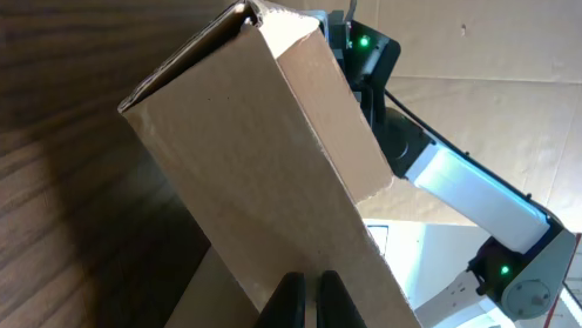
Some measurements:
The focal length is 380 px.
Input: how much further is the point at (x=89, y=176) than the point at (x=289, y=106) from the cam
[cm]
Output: 4.3 centimeters
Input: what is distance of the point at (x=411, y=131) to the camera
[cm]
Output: 40.2 centimeters
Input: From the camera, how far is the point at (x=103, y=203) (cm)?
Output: 14.2 centimeters
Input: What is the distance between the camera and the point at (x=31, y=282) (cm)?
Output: 10.9 centimeters
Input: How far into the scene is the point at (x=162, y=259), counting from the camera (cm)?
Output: 19.2 centimeters
